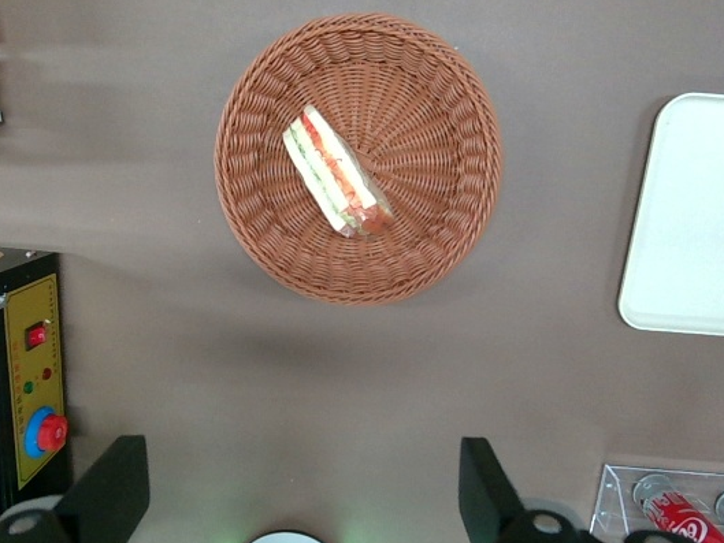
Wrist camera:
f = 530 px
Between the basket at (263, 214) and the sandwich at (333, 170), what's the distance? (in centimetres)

12.8 cm

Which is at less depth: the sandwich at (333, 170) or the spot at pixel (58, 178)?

the sandwich at (333, 170)

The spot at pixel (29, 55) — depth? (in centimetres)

57.4 cm

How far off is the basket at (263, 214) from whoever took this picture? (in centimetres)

59.0 cm

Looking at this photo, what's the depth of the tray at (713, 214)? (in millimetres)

600 mm

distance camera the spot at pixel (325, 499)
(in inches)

27.6 in

